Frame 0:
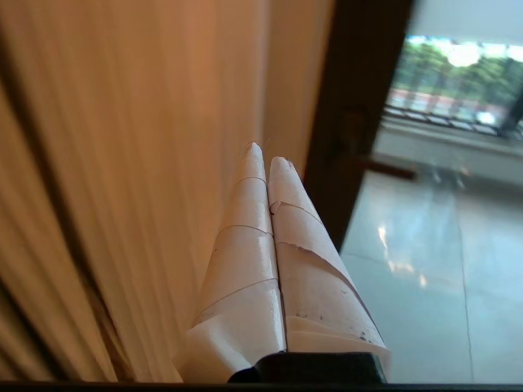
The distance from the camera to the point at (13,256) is 0.654 m.
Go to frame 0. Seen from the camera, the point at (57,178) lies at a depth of 0.574 m.
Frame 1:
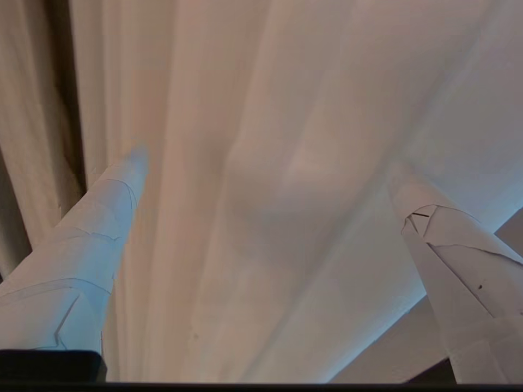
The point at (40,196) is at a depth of 0.447 m.
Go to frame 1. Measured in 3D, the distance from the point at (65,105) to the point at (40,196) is 0.167 m.
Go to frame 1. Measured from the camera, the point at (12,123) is 0.394 m away.
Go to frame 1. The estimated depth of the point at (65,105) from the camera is 0.345 m.
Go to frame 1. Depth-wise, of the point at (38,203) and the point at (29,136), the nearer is the point at (29,136).
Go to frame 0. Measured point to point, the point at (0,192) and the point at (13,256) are 0.170 m apart.
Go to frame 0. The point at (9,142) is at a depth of 0.498 m.
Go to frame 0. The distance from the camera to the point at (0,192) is 0.550 m.
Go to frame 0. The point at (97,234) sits 0.699 m from the camera.
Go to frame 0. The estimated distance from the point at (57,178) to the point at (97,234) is 0.167 m.
